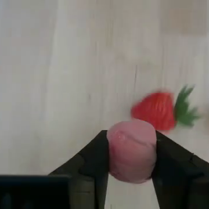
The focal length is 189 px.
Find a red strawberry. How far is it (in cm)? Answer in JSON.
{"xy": [156, 110], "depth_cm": 13.0}
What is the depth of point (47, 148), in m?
0.139
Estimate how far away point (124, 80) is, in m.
0.156
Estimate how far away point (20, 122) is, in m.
0.140
